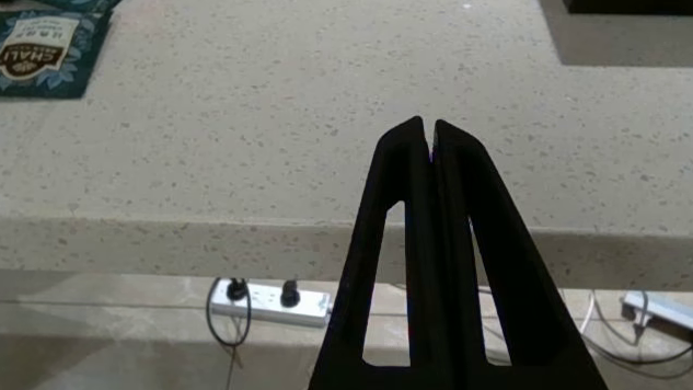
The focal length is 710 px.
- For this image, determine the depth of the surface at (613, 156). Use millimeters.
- In this image, the depth of the surface at (613, 156) is roughly 354 millimeters.
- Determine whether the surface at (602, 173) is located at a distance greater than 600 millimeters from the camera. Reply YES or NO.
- NO
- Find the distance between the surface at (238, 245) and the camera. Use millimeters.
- The range from the camera to the surface at (238, 245) is 324 millimeters.
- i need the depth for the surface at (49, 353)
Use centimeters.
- The surface at (49, 353) lies at roughly 136.8 centimeters from the camera.
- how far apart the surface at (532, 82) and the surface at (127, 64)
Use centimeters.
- distance from the surface at (532, 82) to the surface at (127, 64) is roughly 23.6 centimeters
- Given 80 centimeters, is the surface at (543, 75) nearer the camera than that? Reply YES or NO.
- YES
